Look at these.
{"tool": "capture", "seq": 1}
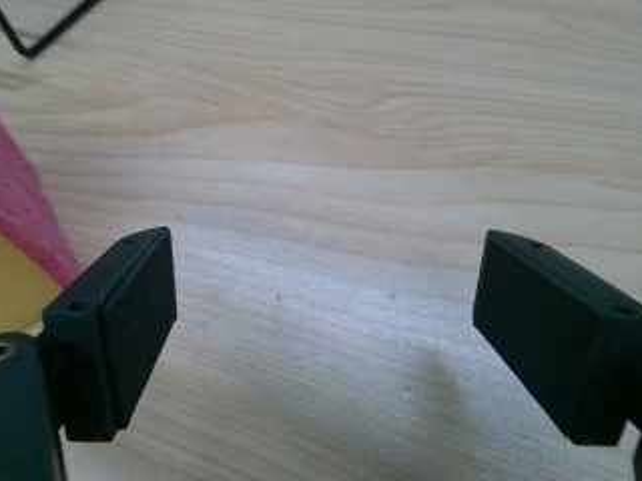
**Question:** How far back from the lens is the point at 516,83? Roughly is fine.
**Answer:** approx. 181 mm

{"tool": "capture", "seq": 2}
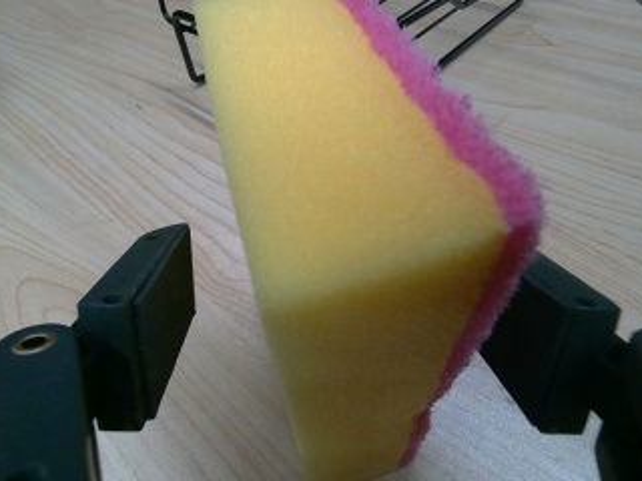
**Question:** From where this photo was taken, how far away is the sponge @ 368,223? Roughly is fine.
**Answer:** approx. 45 mm

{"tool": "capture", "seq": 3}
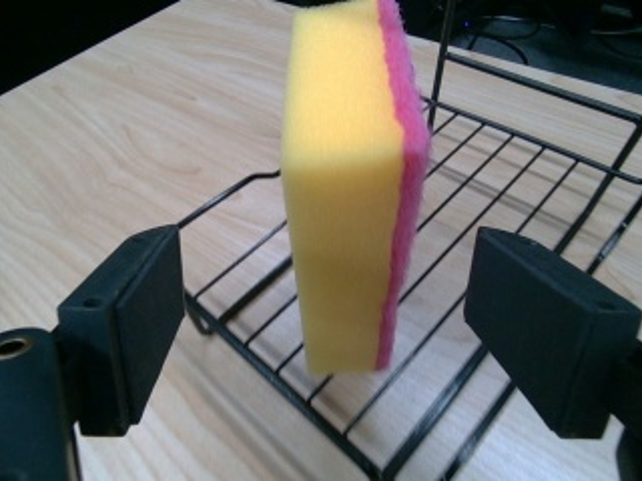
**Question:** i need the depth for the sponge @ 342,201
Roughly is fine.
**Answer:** approx. 93 mm

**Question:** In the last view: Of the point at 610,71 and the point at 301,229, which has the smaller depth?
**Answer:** the point at 301,229

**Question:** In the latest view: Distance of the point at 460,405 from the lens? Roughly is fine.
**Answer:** approx. 194 mm

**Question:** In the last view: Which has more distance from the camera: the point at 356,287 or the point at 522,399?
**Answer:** the point at 522,399

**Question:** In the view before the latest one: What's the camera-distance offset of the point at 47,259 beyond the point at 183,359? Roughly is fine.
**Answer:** approx. 30 mm

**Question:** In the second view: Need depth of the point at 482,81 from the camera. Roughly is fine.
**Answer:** approx. 246 mm

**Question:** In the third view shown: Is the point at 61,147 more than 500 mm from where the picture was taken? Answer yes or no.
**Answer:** no

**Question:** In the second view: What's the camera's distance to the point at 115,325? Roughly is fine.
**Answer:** approx. 67 mm

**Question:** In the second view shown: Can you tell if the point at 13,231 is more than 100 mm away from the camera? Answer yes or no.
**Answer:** yes

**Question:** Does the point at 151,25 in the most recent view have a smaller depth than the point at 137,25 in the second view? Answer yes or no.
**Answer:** no

